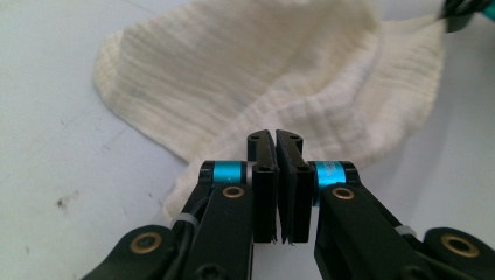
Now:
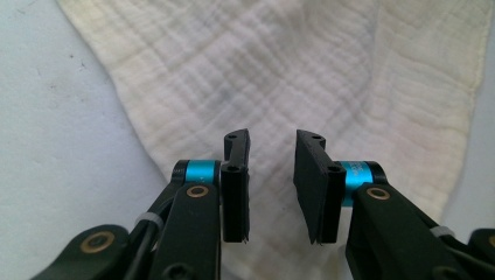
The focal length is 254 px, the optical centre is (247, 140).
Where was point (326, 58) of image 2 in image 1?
hidden
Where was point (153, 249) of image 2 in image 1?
on the gripper
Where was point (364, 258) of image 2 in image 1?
on the gripper
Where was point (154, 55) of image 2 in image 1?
hidden
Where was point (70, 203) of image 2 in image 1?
out of view
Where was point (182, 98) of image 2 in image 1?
hidden
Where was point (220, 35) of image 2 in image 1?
hidden
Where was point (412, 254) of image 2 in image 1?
on the gripper
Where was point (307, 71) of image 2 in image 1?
hidden
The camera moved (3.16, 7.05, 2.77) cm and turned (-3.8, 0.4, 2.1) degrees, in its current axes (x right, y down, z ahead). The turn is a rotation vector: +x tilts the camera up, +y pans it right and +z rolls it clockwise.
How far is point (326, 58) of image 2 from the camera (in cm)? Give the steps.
In image 1: hidden, so can't triangulate
Depth by eye ≈ 14.3 cm
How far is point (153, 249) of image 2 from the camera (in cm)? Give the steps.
In image 1: it moves with the camera, so can't triangulate
Depth by eye ≈ 6.1 cm
